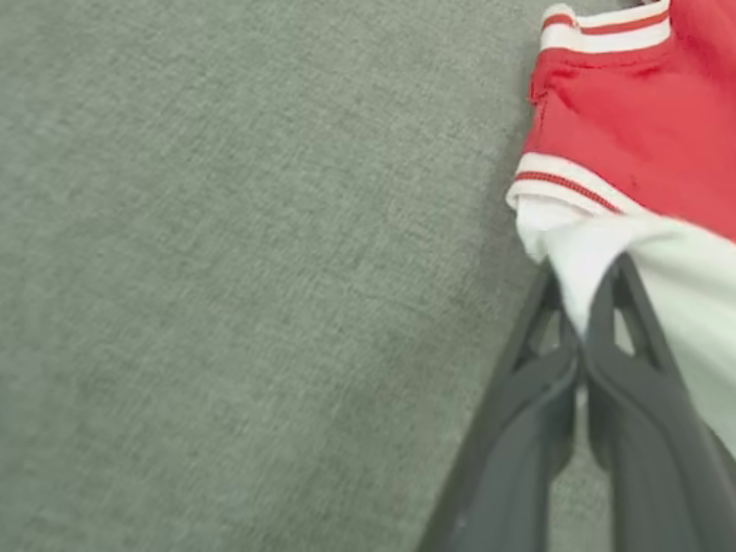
Out of point [486, 184] and point [420, 16], the one further from the camera is point [420, 16].
Out of point [711, 53] and point [120, 174], the one further from the camera is point [711, 53].
Out of point [41, 148] and point [491, 105], the one further from the camera is point [491, 105].
The distance between the camera and point [395, 154] comes out to 8.0 in.
Point [491, 105] lies at a distance from point [120, 174] of about 4.3 in.
Straight-line distance, point [486, 184] to point [41, 148]: 4.3 in.
